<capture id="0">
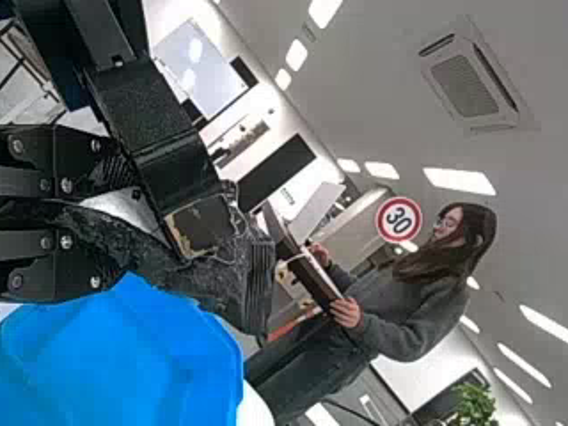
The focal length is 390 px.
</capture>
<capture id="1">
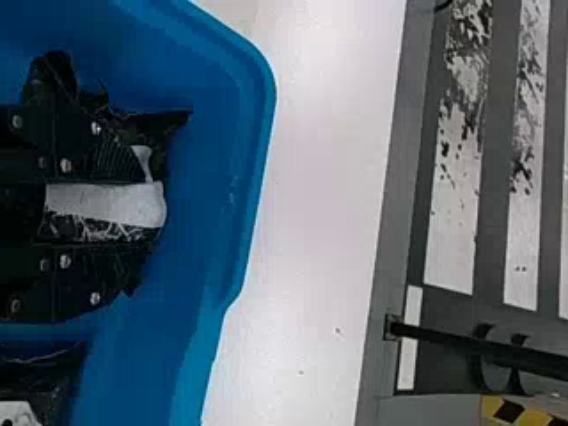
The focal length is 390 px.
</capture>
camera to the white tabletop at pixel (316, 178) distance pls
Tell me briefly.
Looks like 0.29 m.
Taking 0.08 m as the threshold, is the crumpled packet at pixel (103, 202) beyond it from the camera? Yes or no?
Yes.
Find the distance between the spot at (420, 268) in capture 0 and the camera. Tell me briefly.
Depth: 1.53 m.
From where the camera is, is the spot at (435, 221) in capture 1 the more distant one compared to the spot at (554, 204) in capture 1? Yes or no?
No.
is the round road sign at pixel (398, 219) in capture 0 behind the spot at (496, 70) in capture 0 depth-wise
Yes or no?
Yes.
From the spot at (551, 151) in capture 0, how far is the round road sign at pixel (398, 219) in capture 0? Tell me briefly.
My estimate is 1.39 m.
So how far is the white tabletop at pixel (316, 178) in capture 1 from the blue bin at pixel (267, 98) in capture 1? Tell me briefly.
About 0.12 m.
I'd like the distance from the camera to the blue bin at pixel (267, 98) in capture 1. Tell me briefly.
Maybe 0.18 m.
